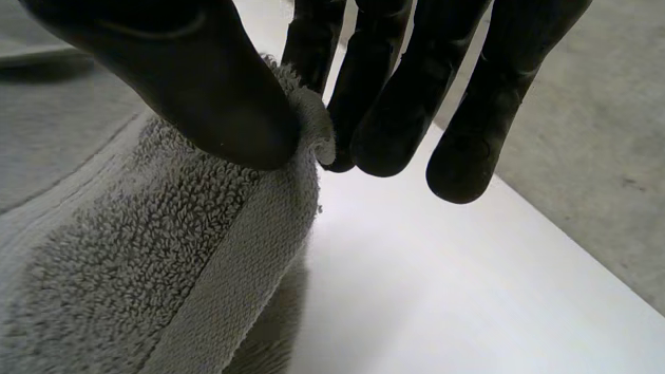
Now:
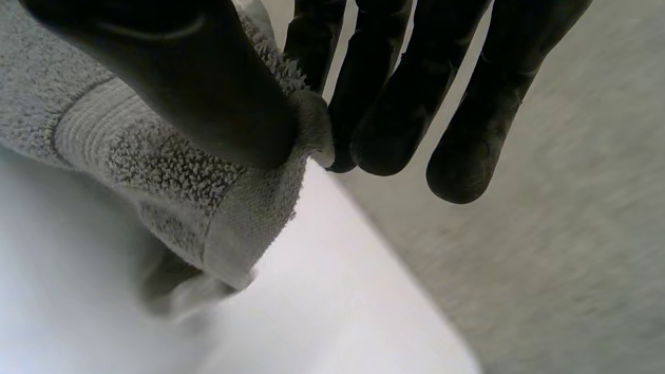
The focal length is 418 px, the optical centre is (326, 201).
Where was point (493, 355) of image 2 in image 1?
out of view
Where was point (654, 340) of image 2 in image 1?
out of view
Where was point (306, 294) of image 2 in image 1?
[481, 279]
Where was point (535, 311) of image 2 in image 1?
out of view
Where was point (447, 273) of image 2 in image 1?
[636, 234]
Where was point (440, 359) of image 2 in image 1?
[661, 350]
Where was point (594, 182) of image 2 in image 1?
out of view
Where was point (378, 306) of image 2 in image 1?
[563, 288]
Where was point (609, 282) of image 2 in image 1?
out of view
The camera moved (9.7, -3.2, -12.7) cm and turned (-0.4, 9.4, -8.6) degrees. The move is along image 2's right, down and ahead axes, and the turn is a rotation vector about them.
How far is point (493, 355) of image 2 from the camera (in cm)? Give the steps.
Same point in image 1: out of view, so can't triangulate
Estimated depth ≈ 73.6 cm
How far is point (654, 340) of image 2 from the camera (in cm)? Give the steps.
Same point in image 1: out of view, so can't triangulate
Estimated depth ≈ 61.1 cm
